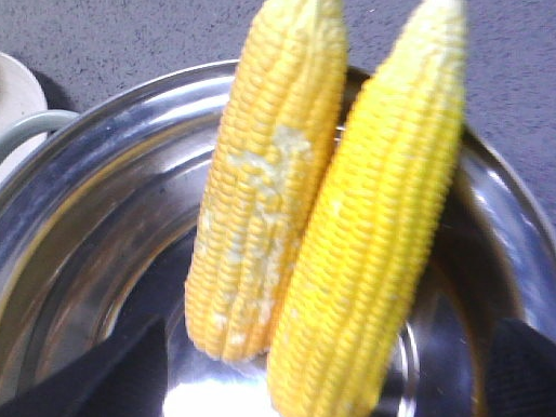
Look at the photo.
Question: If the brighter cob were nudged toward the picture's centre line, which way would it travel, right or left?
Answer: left

Question: If this photo were rotated 90 degrees clockwise, would the brighter cob end up nearer the bottom or top?
Answer: bottom

